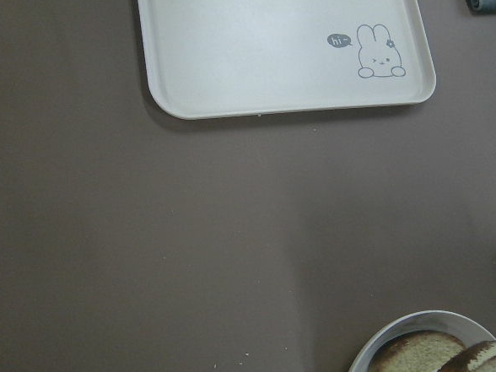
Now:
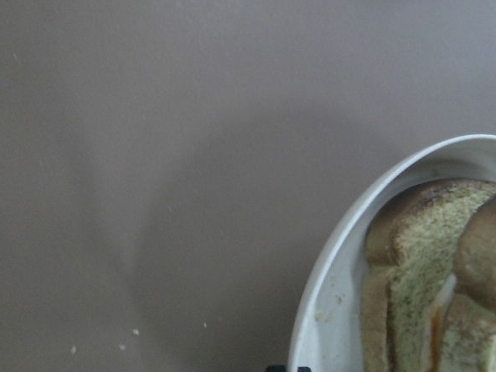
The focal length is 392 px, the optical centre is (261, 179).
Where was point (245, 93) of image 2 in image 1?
[271, 152]
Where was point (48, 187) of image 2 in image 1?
[169, 224]
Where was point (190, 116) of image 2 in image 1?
[241, 172]
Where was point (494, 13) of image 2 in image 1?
[439, 65]
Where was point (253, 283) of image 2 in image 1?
[295, 269]
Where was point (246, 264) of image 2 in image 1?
[289, 258]
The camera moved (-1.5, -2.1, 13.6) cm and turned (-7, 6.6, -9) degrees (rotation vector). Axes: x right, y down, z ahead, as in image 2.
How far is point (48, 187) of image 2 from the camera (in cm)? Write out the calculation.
In image 1: (169, 224)
Lens distortion: small
Without the rotation = (169, 224) rotated by (7, -6.6, 9) degrees = (118, 158)
Parallax in x = 118 − 48 = 70 px
Pixels from centre = 118 − 261 = -143 px
Depth = (focal length × move right − pixels from centre × move ahead) / parallax = (392 × (-1.5) − (-143) × 13.6) / 70 = (-588 − (-1944.8)) / 70 = 1356.8 / 70 = 19.4 cm
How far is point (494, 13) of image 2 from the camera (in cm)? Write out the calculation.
In image 1: (439, 65)
Lens distortion: small
Without the rotation = (439, 65) rotated by (7, -6.6, 9) degrees = (412, 44)
Parallax in x = 412 − 494 = -82 px
Pixels from centre = 412 − 261 = 151 px
Depth = (focal length × move right − pixels from centre × move ahead) / parallax = (392 × (-1.5) − 151 × 13.6) / (-82) = (-588 − 2053.6) / (-82) = -2641.6 / (-82) = 32.2 cm
